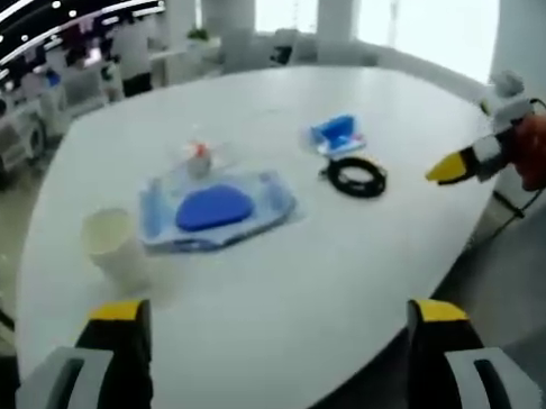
Between the point at (448, 97) and the point at (234, 1), the lens is nearest to the point at (448, 97).
By my estimate, the point at (389, 24) is 1807 millimeters from the camera.
The distance from the camera to the point at (400, 242) comes out to 295 millimeters.
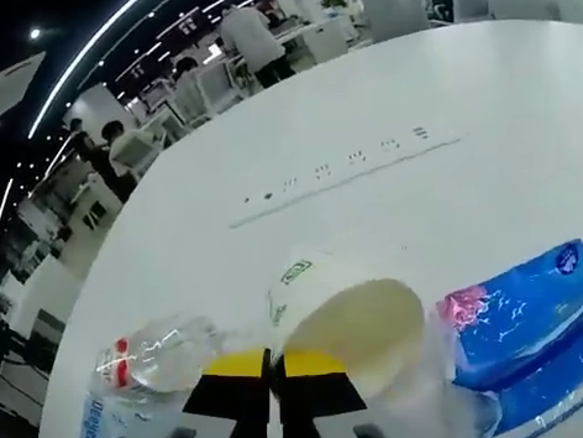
Between the point at (393, 248) and the point at (169, 244), the lens is nearest to the point at (393, 248).
By my estimate, the point at (171, 107) is 2910 millimeters from the camera.
The distance from the camera to the point at (188, 61) comes out to 2020 millimeters.
